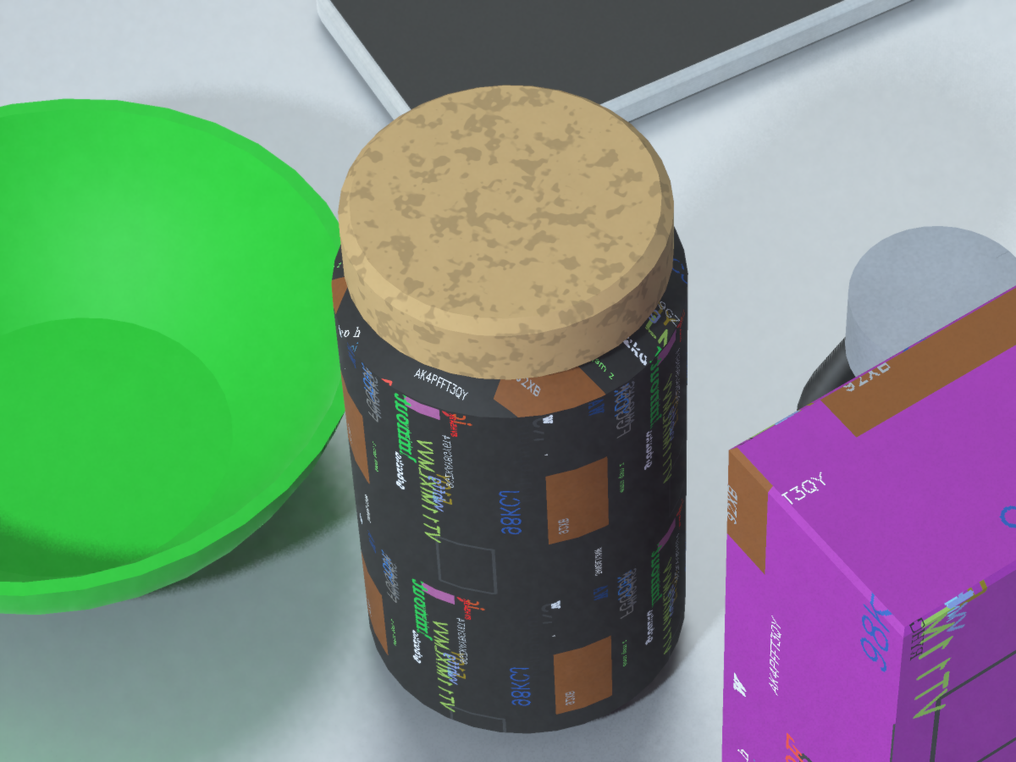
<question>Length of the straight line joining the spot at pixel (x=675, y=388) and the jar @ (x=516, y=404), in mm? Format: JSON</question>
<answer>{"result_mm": 36}</answer>
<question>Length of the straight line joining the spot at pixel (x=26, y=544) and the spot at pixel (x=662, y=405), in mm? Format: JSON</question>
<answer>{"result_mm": 150}</answer>
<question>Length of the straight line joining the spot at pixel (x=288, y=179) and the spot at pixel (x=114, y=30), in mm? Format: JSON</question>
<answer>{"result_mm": 100}</answer>
